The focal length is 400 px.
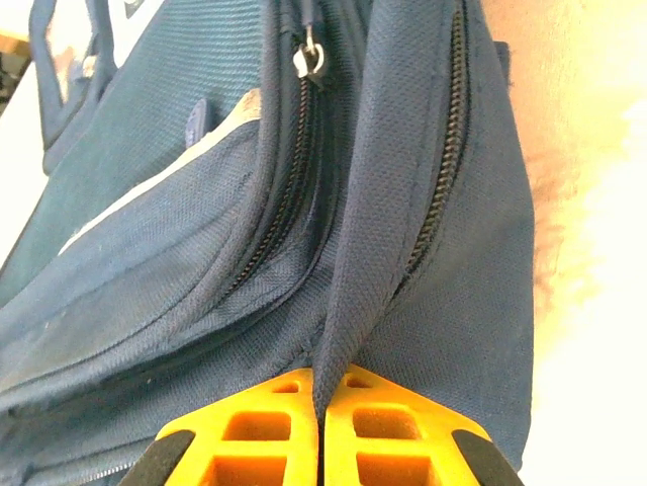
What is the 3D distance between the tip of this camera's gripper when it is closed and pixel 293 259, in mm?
34

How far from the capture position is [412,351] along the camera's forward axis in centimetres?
10.0

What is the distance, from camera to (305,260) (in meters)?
0.109

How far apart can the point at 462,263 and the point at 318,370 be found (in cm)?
4.8

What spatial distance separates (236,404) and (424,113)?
0.064 m

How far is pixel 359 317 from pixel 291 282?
3.9 centimetres

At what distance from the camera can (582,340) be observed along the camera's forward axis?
0.146m

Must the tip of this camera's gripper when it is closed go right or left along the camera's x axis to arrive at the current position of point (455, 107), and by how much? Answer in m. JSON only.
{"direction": "right", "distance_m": 0.027}

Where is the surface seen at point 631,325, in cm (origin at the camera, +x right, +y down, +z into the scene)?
(10.7, 2.9, 13.7)

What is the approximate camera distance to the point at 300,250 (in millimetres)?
110

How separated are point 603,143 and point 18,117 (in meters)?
0.716

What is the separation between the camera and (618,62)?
0.134 m

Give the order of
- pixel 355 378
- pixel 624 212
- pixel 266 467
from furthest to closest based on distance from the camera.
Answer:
pixel 624 212, pixel 355 378, pixel 266 467

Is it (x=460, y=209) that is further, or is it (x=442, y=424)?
(x=460, y=209)

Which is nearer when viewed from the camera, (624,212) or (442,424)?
(442,424)

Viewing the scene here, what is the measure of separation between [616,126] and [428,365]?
108mm

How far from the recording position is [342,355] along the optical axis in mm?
74

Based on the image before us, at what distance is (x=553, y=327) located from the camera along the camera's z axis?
0.152m

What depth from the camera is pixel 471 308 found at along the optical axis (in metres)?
0.107

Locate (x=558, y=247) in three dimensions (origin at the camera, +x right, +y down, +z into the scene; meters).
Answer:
(0.090, 0.003, 0.149)

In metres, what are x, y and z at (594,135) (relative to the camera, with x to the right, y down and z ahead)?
(0.097, -0.037, 0.140)

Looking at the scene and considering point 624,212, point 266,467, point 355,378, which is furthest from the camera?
point 624,212

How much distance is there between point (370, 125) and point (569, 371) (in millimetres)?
135

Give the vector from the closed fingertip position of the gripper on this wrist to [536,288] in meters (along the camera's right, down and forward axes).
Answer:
(0.084, -0.015, 0.061)

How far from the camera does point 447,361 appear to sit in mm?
106

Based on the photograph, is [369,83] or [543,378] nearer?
[369,83]

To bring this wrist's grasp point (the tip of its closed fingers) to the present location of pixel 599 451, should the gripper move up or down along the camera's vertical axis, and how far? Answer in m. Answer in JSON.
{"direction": "down", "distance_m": 0.043}
